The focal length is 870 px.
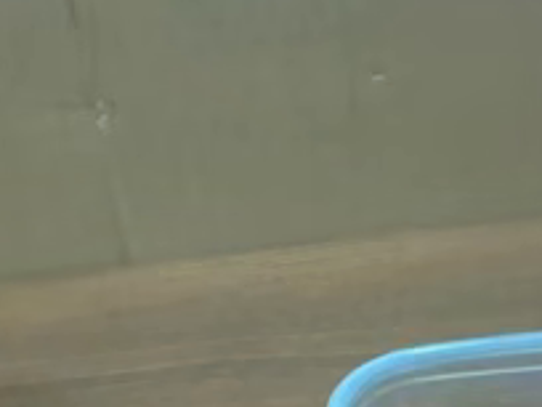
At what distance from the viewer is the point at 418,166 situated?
612mm

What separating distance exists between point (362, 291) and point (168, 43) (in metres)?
0.21

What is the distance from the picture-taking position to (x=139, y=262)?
0.65 meters

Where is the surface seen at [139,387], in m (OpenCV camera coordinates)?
(-0.075, 0.104, 0.481)

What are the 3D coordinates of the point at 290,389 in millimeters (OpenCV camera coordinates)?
(10, 99, 459)

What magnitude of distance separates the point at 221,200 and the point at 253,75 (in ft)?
0.30

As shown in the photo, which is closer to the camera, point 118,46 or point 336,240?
point 118,46

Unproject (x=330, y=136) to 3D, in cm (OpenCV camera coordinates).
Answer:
(3.8, -4.4, 60.7)

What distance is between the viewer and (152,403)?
1.522 feet

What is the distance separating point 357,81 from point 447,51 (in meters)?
0.06

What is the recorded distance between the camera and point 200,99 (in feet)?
1.98

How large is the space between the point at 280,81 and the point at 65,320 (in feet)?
0.71

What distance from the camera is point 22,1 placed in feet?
1.92

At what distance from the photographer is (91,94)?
604mm

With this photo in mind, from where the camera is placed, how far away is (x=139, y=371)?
0.50 metres

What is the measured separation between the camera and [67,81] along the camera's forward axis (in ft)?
1.97

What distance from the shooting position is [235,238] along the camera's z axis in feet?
2.08

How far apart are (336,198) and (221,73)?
0.388 ft

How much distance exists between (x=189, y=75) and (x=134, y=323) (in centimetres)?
17.3
